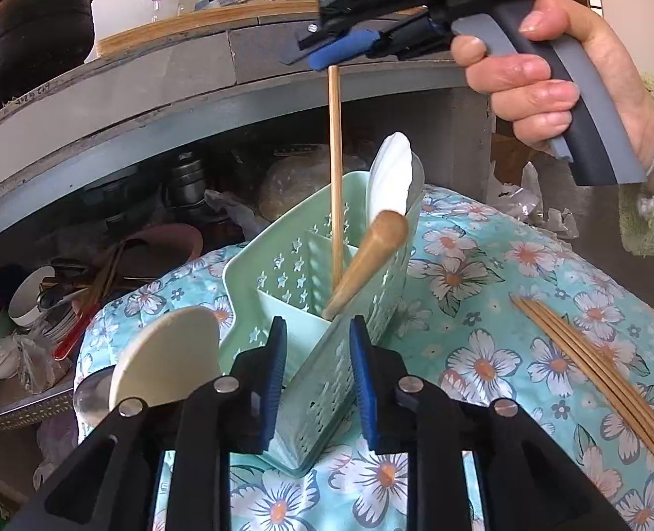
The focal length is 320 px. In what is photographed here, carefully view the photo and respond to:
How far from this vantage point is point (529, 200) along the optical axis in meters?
0.707

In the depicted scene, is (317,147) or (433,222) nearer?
(433,222)

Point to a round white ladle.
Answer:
[168,353]

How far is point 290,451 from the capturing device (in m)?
0.162

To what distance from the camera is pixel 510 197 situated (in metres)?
0.731

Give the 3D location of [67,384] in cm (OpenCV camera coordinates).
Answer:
(-46.2, 22.5, 39.6)

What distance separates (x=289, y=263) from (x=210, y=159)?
0.625 meters

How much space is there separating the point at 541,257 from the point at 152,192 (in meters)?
0.789

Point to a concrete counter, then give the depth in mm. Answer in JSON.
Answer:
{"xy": [194, 74], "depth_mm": 232}

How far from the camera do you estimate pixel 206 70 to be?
236mm

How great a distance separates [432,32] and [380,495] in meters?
0.294

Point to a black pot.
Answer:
[28, 29]

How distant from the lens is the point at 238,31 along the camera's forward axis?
230 millimetres

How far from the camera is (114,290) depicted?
0.436m

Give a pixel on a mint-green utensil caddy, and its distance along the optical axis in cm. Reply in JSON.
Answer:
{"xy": [296, 251], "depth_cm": 20.7}

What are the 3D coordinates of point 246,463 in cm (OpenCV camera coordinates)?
(-5.8, 14.6, 19.5)

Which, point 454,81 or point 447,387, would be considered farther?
point 454,81

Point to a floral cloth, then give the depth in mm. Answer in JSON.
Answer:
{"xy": [498, 312], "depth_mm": 268}

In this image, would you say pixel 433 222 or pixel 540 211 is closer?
pixel 433 222

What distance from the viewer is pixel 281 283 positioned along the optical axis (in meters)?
0.203

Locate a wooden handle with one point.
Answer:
(368, 261)

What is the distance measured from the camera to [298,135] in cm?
77.5

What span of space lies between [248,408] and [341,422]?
0.537 ft
